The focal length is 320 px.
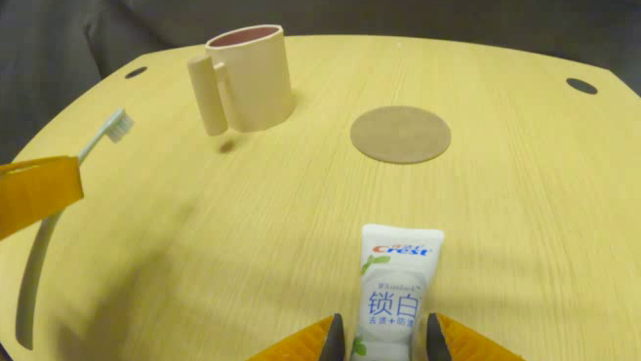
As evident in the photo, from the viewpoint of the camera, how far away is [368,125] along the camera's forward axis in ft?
0.934

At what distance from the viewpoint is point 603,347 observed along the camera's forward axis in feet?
0.324

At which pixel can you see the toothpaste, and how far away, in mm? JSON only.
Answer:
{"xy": [391, 322], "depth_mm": 130}

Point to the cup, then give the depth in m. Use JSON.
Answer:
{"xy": [250, 78], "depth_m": 0.255}

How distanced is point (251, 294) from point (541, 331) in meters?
0.171

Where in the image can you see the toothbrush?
(103, 132)

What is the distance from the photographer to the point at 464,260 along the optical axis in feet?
0.554

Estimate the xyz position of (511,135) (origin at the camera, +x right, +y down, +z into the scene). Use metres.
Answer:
(0.178, -0.051, 0.252)

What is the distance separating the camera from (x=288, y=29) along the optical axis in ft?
1.754

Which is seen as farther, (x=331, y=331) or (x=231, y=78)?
(x=231, y=78)

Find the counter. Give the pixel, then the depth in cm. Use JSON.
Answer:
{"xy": [596, 234], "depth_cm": 15.7}

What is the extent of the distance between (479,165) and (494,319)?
0.142 m

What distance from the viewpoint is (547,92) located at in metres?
0.312

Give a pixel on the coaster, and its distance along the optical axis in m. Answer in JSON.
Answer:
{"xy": [400, 134], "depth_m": 0.269}

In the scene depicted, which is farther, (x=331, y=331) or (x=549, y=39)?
(x=549, y=39)

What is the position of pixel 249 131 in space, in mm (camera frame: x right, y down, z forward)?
(-71, -53, 297)

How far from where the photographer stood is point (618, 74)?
35.5 centimetres

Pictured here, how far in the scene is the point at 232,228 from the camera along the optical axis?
21.3 cm

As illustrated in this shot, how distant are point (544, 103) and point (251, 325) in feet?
1.268

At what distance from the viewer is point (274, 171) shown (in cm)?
25.2

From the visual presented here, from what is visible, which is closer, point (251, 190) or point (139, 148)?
point (251, 190)

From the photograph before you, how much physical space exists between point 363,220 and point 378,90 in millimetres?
200
